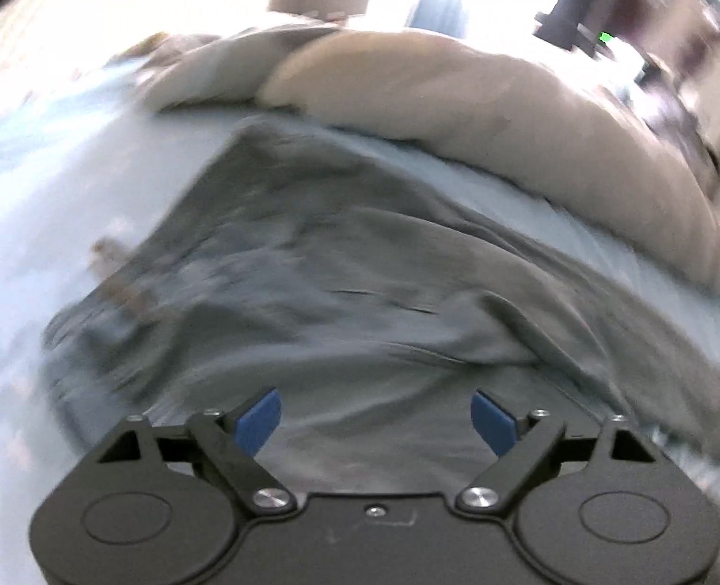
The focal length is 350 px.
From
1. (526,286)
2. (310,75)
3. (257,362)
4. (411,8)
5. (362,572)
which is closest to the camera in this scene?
(362,572)

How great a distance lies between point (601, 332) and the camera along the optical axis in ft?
0.989

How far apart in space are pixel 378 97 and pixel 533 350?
384 millimetres

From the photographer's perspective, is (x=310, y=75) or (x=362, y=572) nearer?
(x=362, y=572)

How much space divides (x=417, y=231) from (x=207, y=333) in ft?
0.716

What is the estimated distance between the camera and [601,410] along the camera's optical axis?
24.5 cm

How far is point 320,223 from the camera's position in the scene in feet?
1.087

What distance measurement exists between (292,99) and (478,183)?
0.312 meters

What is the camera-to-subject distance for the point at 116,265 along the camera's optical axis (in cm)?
26.3

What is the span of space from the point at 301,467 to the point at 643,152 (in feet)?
2.178

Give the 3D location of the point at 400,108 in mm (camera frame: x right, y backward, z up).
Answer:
(54, -448, 260)

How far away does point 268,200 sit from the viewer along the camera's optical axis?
1.105ft

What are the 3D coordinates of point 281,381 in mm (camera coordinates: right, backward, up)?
(-51, -220, -57)

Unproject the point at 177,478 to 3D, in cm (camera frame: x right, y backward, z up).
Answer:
(-3.9, -6.1, -3.9)

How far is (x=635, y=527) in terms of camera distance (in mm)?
39

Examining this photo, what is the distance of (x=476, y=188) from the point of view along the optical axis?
19.34 inches

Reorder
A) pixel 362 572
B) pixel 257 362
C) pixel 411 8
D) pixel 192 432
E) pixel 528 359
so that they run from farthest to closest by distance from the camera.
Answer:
pixel 411 8
pixel 528 359
pixel 257 362
pixel 192 432
pixel 362 572

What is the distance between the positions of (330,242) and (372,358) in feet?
0.399

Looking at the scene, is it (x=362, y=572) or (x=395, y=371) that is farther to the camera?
(x=395, y=371)

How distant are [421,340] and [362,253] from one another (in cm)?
9.9

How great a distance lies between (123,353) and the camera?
0.213 metres

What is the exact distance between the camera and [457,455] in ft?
0.667
